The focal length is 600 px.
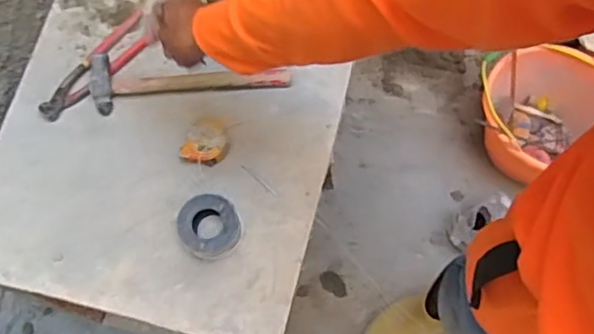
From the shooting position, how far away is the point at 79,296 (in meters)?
0.84

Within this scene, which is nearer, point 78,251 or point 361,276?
point 78,251

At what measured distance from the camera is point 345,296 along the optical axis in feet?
4.38

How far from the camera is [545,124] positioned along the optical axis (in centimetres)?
139.8

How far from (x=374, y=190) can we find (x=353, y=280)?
22.1 cm

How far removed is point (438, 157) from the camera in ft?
4.72

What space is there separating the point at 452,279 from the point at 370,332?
37.3 cm

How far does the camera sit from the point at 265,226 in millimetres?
854

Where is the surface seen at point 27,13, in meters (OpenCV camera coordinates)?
(-0.536, -0.306, 1.193)

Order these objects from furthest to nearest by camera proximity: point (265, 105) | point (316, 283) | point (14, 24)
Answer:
1. point (316, 283)
2. point (14, 24)
3. point (265, 105)

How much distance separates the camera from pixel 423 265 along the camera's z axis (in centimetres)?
134.7

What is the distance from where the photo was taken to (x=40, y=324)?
1342 mm

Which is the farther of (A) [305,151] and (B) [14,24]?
(B) [14,24]

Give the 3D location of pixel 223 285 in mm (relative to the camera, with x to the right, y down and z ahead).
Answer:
(-102, 164, 826)

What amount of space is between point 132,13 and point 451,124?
828 mm

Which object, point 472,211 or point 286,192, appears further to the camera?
point 472,211

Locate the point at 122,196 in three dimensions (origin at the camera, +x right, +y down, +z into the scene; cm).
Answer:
(-26.1, 4.3, 89.5)

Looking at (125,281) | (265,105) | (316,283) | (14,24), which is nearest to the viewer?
(125,281)

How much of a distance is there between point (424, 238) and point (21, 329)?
937mm

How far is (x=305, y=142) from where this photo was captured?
0.89 meters

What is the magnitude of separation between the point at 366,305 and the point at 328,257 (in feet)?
0.44

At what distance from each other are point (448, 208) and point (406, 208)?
0.317ft

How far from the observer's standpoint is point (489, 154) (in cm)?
143.8
